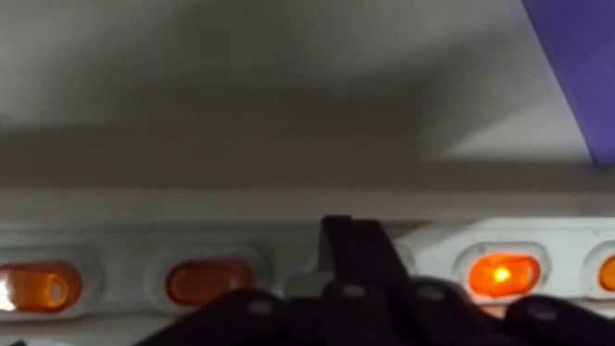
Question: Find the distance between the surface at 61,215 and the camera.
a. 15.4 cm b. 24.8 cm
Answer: a

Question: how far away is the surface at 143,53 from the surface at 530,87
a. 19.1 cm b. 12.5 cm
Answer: b

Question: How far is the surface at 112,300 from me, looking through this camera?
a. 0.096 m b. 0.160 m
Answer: b

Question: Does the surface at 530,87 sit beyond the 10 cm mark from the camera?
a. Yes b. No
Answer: a

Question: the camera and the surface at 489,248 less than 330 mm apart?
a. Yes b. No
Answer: a

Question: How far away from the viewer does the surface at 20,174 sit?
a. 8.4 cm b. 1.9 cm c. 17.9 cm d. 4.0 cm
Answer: c

